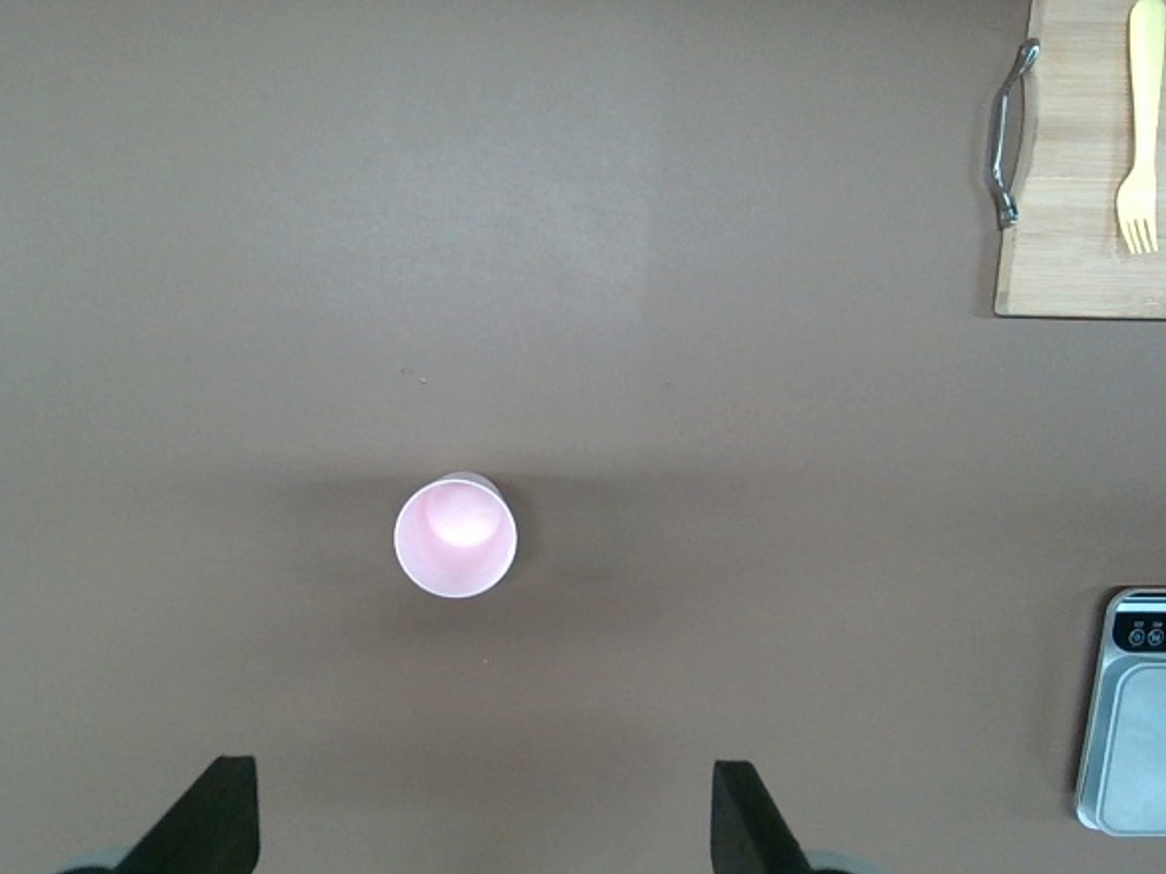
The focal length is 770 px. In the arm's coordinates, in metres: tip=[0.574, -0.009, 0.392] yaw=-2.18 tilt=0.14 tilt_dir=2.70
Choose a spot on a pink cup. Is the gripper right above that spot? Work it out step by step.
Pink cup: at (454, 528)
Where the gripper would land: (509, 445)
Gap right in the picture ≈ -0.042 m
Gap up in the picture ≈ -0.059 m
Picture right, in the arm's axes = (cos(yaw), sin(yaw)) = (cos(-2.18), sin(-2.18)) = (-0.572, -0.820)
Picture up, in the arm's axes = (-sin(yaw), cos(yaw)) = (0.820, -0.572)
Move = gap right * picture right + gap up * picture up = -0.042 * (-0.572, -0.820) + (-0.059) * (0.820, -0.572) = (-0.024, 0.068) m
Target = tip + move = (0.574, -0.009) + (-0.024, 0.068) = (0.550, 0.059) m
Length of the move = sqrt((-0.024)^2 + 0.068^2) = 0.072 m
Lined up (within 0.02 m)? 0.072 >= 0.02, so no
